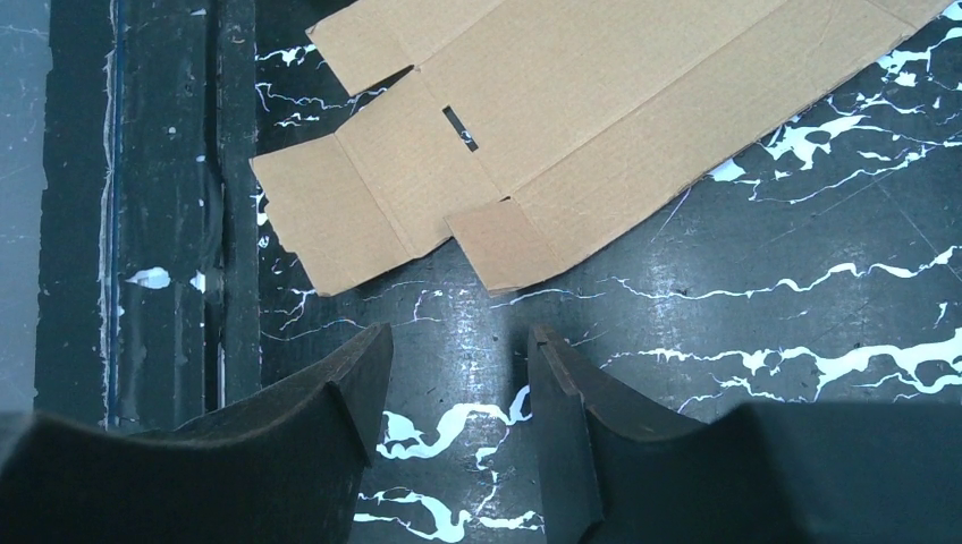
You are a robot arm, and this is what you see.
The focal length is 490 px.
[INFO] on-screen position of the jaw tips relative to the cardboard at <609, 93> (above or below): below
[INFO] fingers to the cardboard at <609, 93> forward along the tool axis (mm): 137
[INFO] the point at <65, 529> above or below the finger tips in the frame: below
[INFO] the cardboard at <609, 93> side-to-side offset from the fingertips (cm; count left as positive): -7.2
